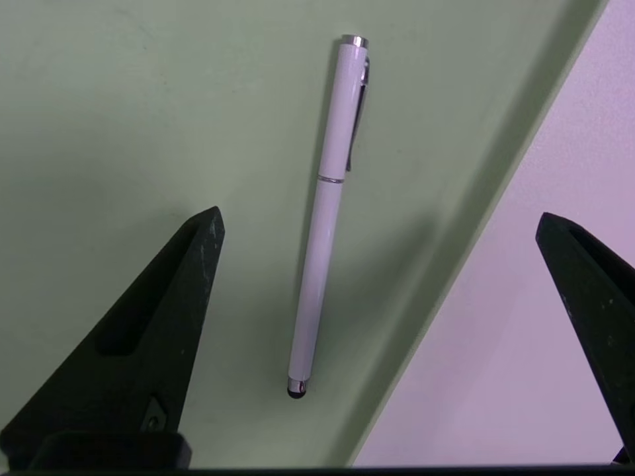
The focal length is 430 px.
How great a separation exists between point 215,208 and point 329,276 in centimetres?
6.1

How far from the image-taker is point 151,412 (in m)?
0.078

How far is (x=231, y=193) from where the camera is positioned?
15.4 cm

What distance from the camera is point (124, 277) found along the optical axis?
0.161m

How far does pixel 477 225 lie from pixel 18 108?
161 millimetres

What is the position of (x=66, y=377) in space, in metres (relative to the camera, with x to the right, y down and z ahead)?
(-0.041, 0.023, 0.072)

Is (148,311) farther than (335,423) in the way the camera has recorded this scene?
No

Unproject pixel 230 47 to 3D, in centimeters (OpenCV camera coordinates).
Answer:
(-2.8, -6.1, 14.0)

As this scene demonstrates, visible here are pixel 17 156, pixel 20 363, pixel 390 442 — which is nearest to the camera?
pixel 17 156

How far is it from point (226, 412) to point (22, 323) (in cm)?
8.4

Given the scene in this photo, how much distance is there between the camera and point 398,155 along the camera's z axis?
15.3 centimetres

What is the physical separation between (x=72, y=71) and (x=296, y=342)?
0.120 metres

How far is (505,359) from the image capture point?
0.185m

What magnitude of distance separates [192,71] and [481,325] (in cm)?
14.9

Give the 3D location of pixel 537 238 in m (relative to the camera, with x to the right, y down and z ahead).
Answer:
(0.063, 0.000, 0.118)

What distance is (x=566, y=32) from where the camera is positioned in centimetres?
14.3

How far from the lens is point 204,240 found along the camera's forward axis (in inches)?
4.33

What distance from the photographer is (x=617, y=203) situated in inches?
6.54

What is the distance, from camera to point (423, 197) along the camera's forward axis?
0.520 feet

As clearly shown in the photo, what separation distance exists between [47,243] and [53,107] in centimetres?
4.7

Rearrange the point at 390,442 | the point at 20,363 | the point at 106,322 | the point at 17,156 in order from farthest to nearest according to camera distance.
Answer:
the point at 390,442 > the point at 20,363 > the point at 17,156 > the point at 106,322

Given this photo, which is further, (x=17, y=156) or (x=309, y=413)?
(x=309, y=413)

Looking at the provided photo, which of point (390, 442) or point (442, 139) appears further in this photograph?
point (390, 442)
